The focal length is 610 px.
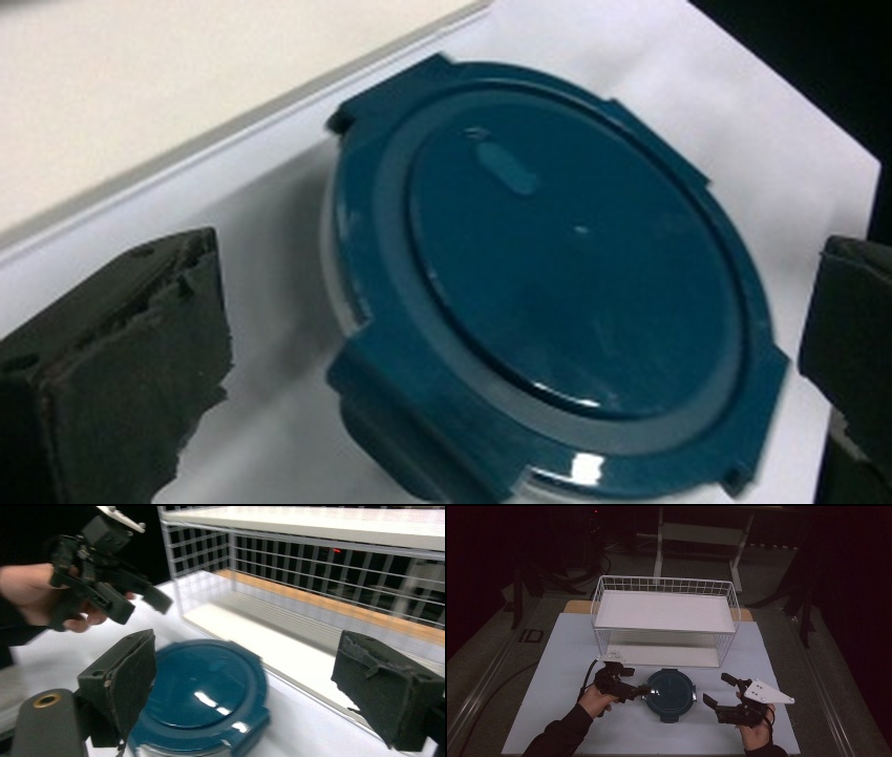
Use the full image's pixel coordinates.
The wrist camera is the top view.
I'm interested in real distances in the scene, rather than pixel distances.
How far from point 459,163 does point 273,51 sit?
0.12 meters

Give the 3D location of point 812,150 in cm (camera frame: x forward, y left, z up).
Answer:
(41.5, -25.5, 7.1)

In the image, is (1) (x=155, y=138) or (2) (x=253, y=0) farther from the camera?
(2) (x=253, y=0)

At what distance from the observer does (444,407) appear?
0.14m

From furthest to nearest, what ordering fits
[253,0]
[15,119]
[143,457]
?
1. [253,0]
2. [15,119]
3. [143,457]

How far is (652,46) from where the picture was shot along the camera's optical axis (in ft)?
1.33

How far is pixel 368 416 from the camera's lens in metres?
0.14

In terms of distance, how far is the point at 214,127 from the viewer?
219mm

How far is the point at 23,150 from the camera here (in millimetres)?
187

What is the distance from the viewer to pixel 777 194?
0.36 metres

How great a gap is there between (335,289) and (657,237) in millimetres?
105

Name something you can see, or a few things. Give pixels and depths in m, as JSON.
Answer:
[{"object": "container", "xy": [547, 278], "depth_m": 0.166}]

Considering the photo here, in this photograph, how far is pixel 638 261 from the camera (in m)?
0.18

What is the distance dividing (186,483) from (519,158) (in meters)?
0.13

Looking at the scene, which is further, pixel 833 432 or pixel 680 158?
pixel 833 432

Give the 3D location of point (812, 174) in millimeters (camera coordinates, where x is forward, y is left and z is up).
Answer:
(395, -243, 51)

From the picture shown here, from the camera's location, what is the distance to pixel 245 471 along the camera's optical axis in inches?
6.95

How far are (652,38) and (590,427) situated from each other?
13.50 inches
